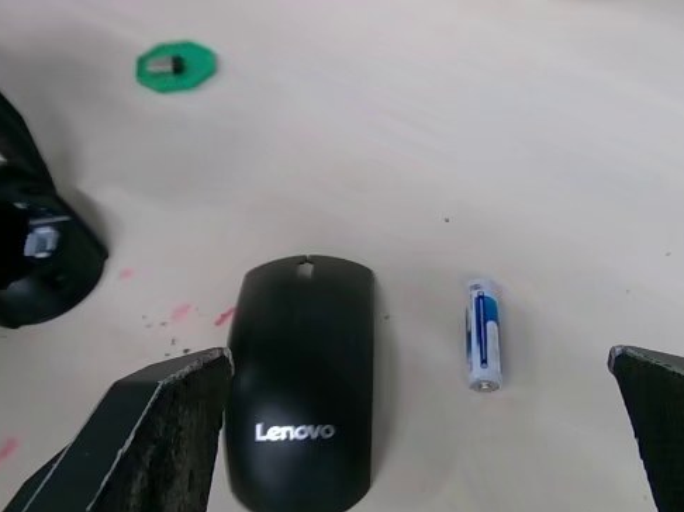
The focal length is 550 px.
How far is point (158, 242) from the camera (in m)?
0.256
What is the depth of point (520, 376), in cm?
21.6
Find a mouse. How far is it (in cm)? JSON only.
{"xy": [300, 405], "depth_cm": 18.6}
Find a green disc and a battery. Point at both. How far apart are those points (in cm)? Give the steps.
Green disc: at (193, 61), depth ≈ 32.2 cm
Battery: at (484, 362), depth ≈ 20.9 cm
Difference in the image plane ≈ 22.7 cm
Depth difference = 32.2 − 20.9 = 11.3 cm
Total distance = √(difference in the image plane² + depth difference²) = √(22.7² + 11.3²) = 25.4 cm
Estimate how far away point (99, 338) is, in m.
0.229
